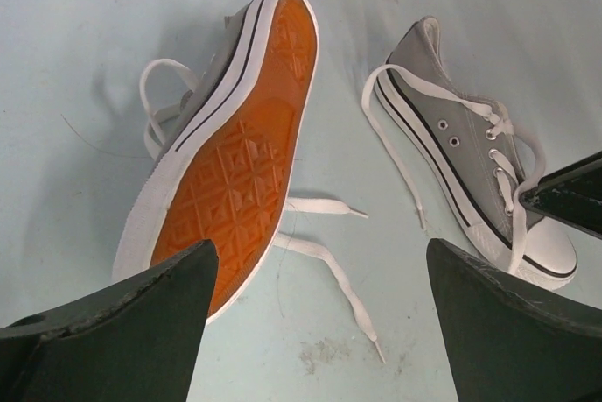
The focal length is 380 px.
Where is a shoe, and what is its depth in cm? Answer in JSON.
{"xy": [456, 123], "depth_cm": 31.7}
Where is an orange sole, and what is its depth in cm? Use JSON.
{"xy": [229, 198], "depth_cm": 21.3}
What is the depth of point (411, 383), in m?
0.266
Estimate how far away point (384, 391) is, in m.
0.257
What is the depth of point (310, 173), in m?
0.300
